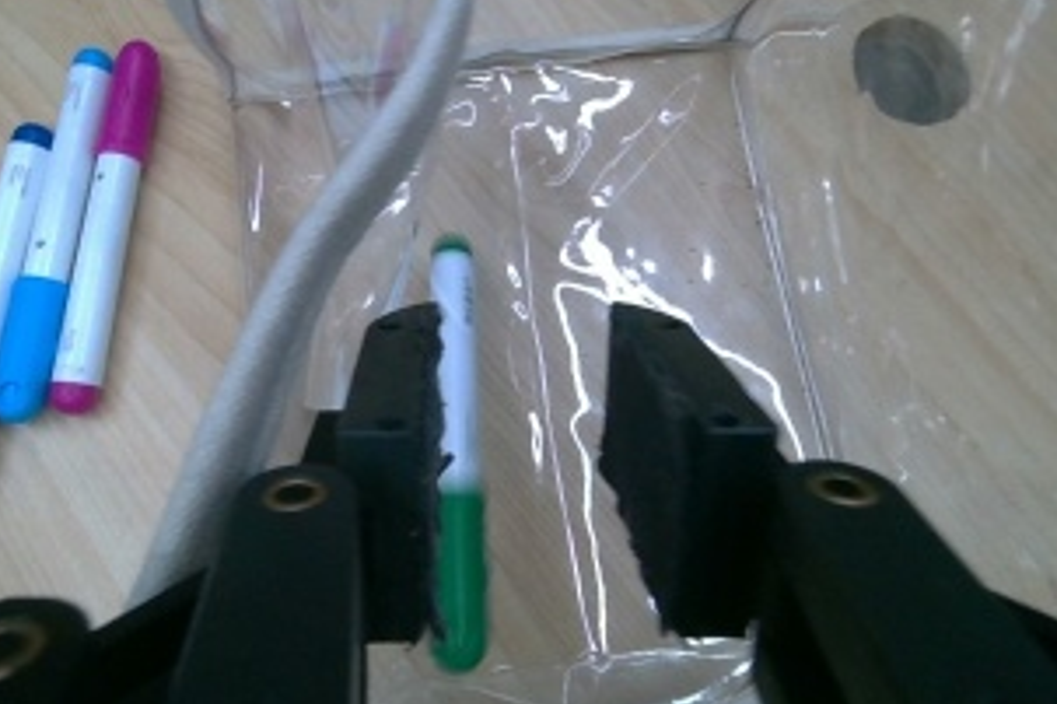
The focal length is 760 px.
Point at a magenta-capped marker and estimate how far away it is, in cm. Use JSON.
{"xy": [78, 376], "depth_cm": 24.3}
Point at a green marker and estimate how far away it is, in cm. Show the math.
Position in the image: (470, 649)
Edge pixels: (458, 236), (458, 670)
Size in the image = 670 - 236 = 434 px
True size ≈ 14.1 cm
Distance = focal length × true size / size in the image = 760 × 14.1 / 434 = 24.7 cm
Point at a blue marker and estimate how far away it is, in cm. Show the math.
Position in the image: (43, 285)
Edge pixels: (12, 422), (86, 51)
Size in the image = √((86 - 12)² + (422 - 51)²) = 378 px
True size ≈ 13.1 cm
Distance = focal length × true size / size in the image = 760 × 13.1 / 378 = 26.3 cm
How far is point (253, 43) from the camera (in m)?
0.292
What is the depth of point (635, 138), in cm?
29.3
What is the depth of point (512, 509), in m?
0.257
